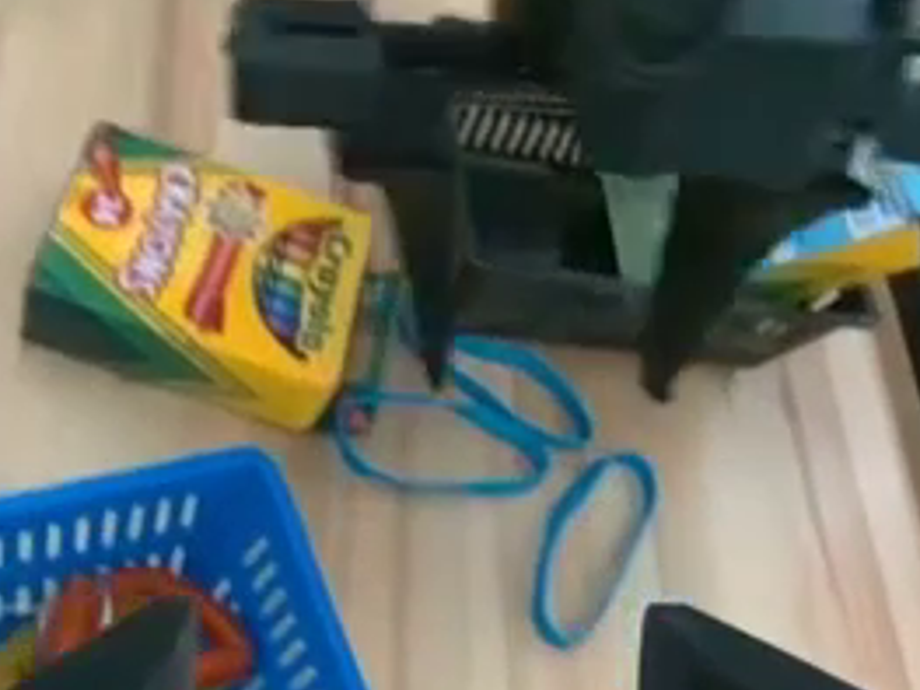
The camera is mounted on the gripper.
> Give me the width of the yellow Crayola crayon box at <197, 267>, please.
9.4 cm
> Compute the depth of the yellow Crayola crayon box at <197, 267> in camera coordinates.
34.7 cm
